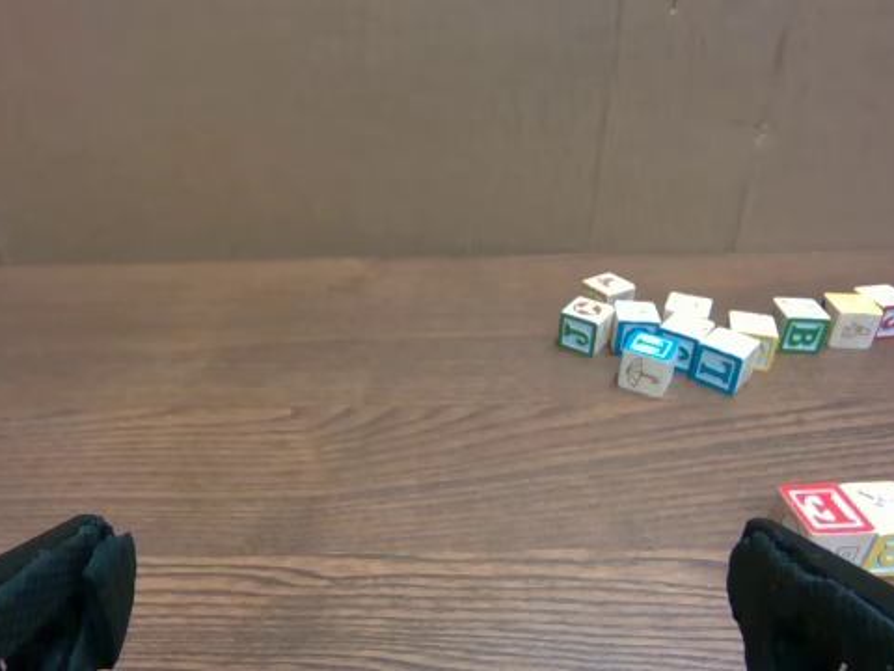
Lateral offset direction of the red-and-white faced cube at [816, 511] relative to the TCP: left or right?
right
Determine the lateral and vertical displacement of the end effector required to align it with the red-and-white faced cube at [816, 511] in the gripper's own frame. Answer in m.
right: 0.183 m, down: 0.118 m
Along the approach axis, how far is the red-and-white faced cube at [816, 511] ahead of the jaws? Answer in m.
0.138 m
